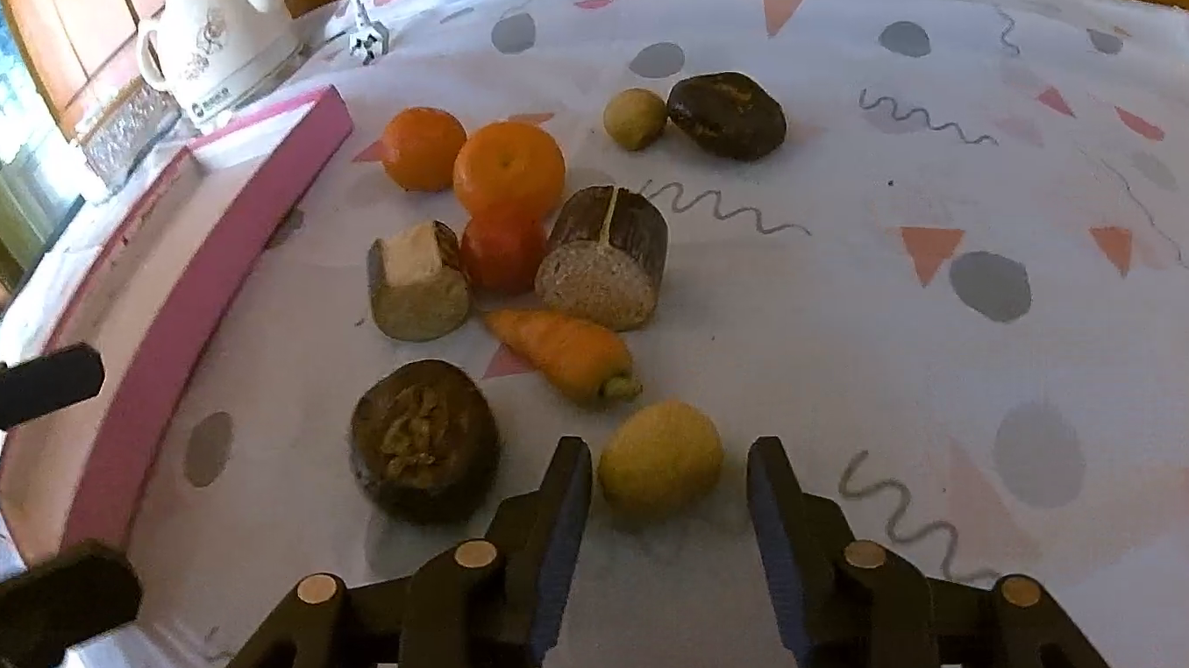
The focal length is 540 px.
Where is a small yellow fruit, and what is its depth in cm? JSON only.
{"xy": [662, 461], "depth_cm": 11.0}
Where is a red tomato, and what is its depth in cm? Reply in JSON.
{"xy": [501, 247], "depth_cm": 15.9}
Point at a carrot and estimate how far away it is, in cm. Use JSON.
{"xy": [584, 358], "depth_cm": 13.3}
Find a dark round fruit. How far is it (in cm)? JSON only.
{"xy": [423, 433], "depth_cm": 11.6}
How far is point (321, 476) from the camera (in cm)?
13.2
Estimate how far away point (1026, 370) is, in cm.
13.2
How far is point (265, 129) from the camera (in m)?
0.268
